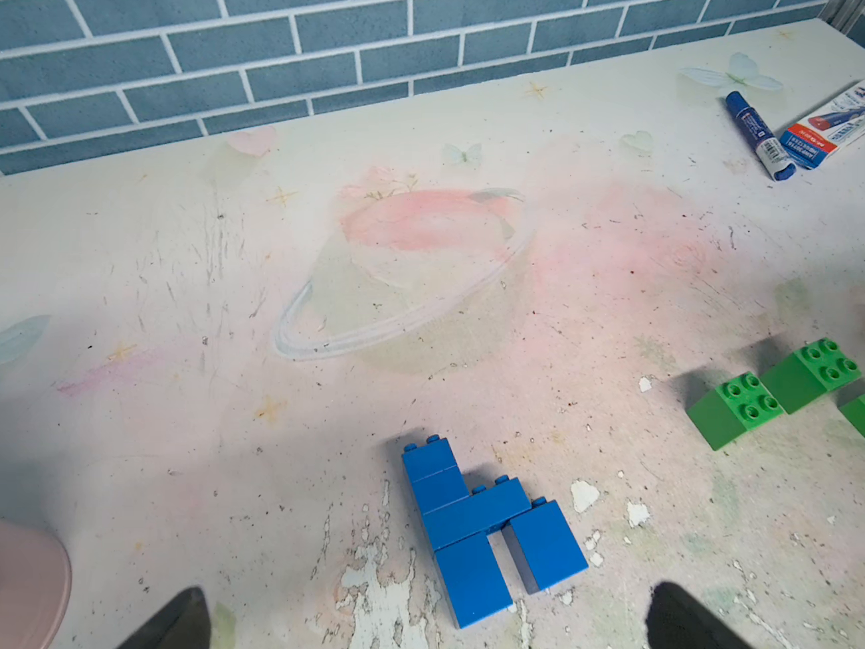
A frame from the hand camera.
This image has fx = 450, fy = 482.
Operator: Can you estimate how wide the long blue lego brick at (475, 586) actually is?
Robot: 3.2 cm
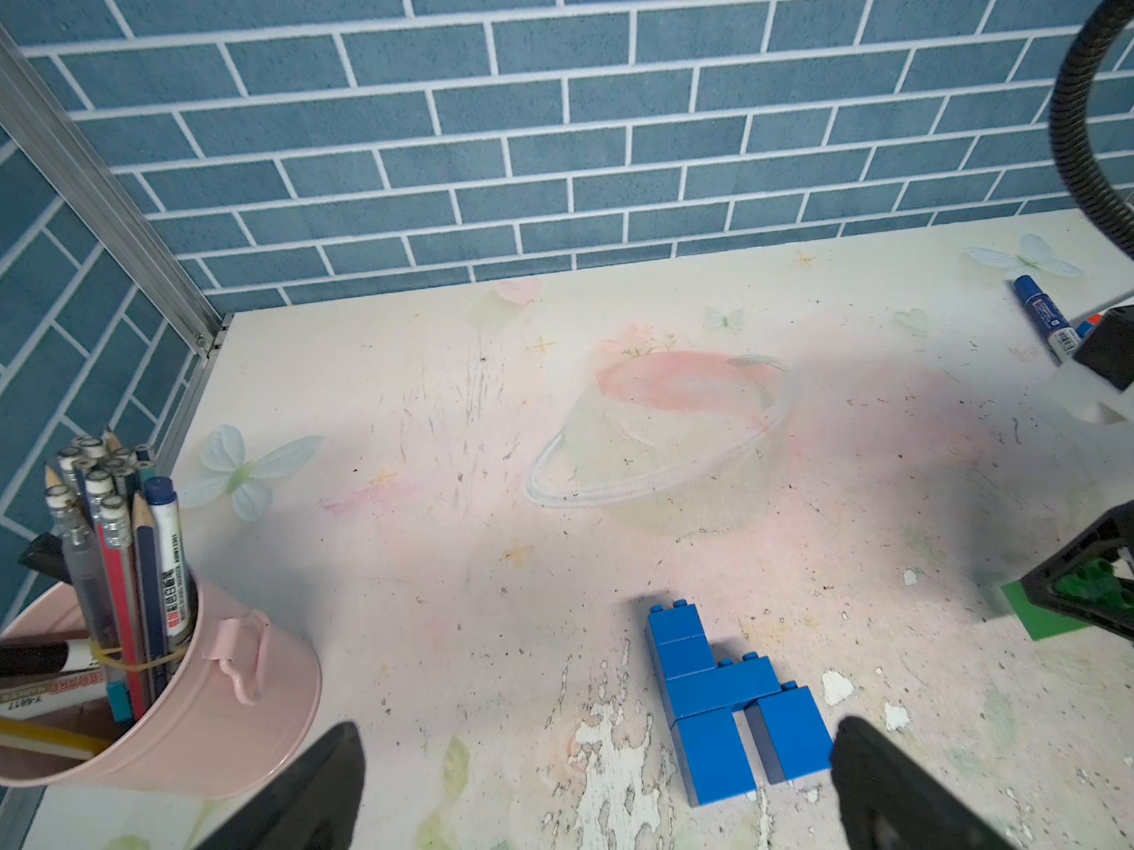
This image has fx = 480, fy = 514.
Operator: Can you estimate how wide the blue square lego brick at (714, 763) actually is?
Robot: 3.6 cm
